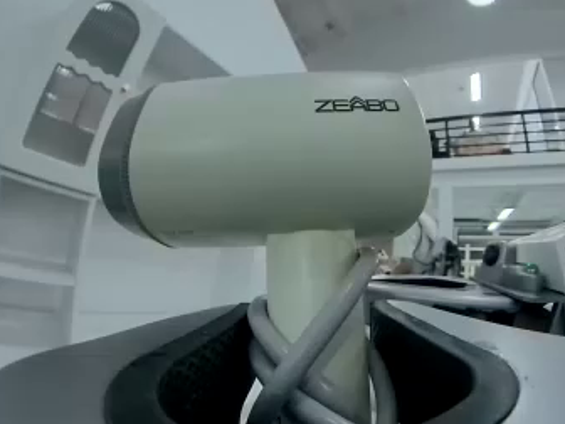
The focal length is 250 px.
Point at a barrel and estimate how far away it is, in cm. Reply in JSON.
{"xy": [269, 153], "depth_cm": 7.6}
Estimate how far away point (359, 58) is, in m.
5.096
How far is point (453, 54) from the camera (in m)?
4.238
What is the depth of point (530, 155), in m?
3.225
